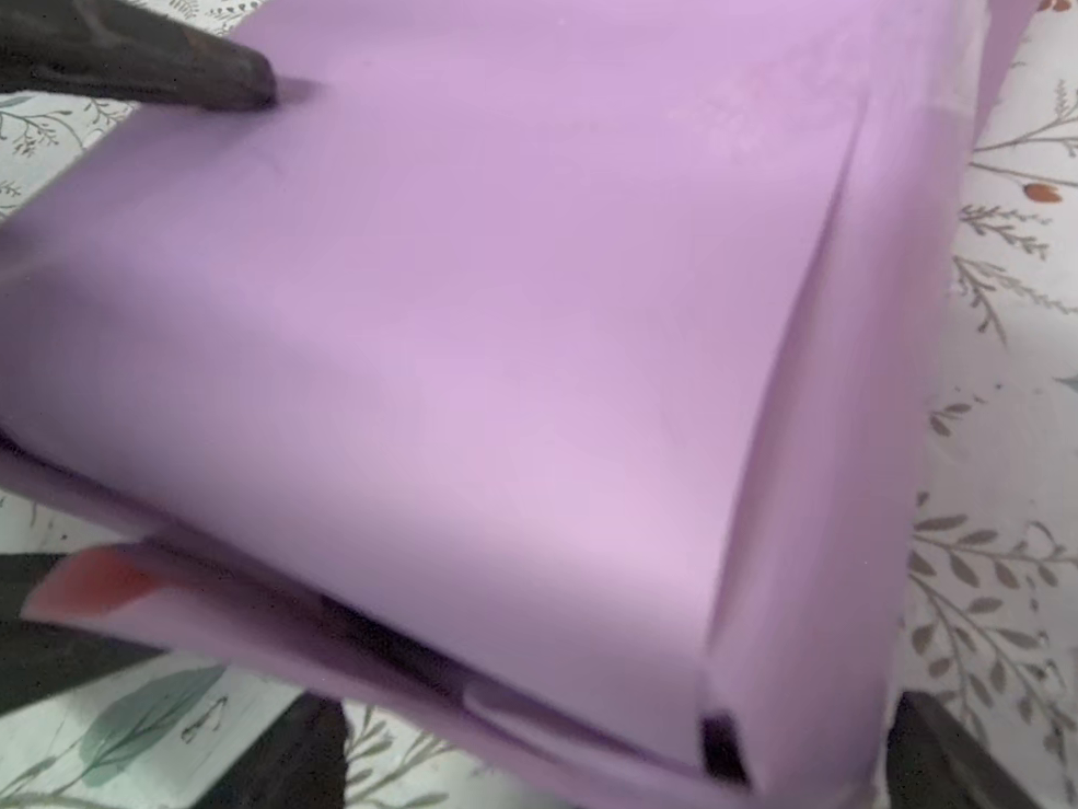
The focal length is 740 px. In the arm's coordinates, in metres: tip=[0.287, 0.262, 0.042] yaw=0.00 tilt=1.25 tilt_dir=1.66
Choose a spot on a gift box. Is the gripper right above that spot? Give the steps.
Gift box: pixel (467, 348)
Going straight down, the gripper lands at: (660, 792)
Gap right in the picture ≈ 0.000 m
Gap up in the picture ≈ 0.018 m
Picture right, in the arm's axes = (cos(yaw), sin(yaw)) = (cos(0.00), sin(0.00)) = (1.000, 0.000)
Picture up, in the arm's axes = (-sin(yaw), cos(yaw)) = (0.000, 1.000)
Move = gap right · picture right + gap up · picture up = 0.000 · (1.000, 0.000) + 0.018 · (0.000, 1.000) = (0.000, 0.018) m
Target = tip + move = (0.287, 0.262) + (0.000, 0.018) = (0.287, 0.280) m
Length of the move = √(0.000² + 0.018²) = 0.018 m
Lined up (within 0.02 m)? 0.018 < 0.02, so yes
